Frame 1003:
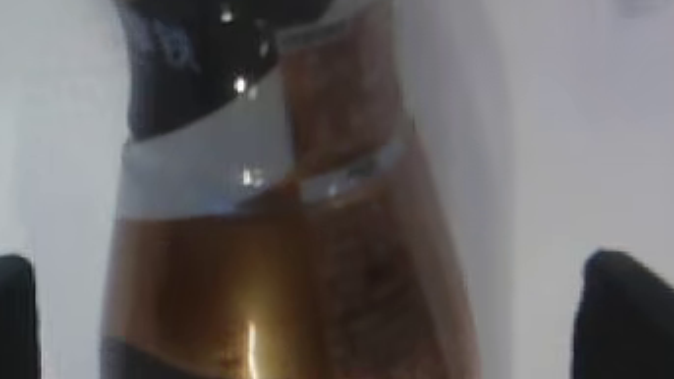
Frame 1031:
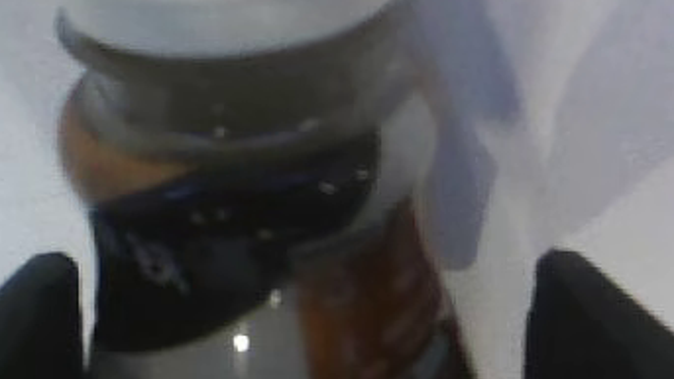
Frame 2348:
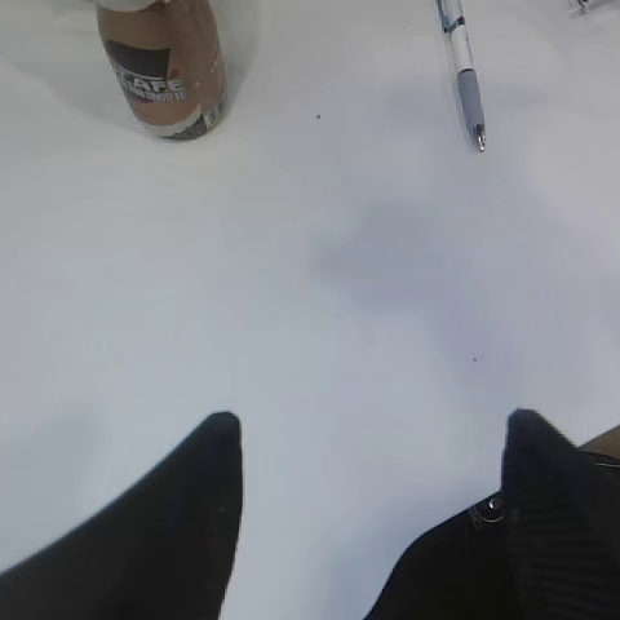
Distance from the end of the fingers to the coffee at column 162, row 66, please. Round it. 26 cm
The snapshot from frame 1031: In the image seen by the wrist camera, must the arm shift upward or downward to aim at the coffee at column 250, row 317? up
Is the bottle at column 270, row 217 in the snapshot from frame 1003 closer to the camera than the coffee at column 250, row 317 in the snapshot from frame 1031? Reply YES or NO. NO
